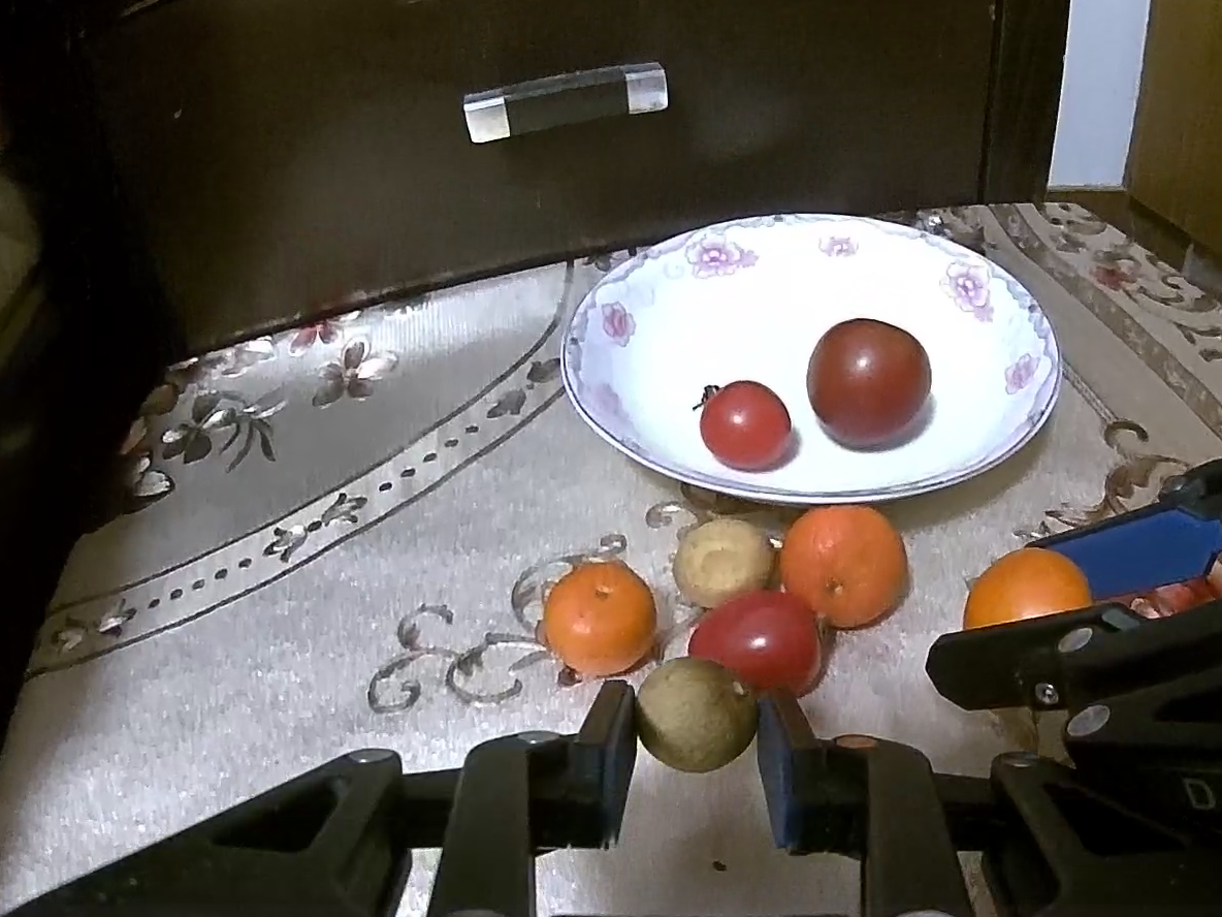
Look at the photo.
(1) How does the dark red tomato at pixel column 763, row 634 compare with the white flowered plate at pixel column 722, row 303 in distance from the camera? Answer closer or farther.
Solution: Closer
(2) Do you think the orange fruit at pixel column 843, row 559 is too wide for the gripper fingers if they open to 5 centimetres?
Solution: No
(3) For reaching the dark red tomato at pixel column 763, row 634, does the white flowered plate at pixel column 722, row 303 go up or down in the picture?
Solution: Down
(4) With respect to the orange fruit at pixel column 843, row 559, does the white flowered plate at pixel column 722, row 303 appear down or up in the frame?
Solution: Up
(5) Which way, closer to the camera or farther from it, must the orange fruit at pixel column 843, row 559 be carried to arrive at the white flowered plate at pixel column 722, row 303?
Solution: Farther
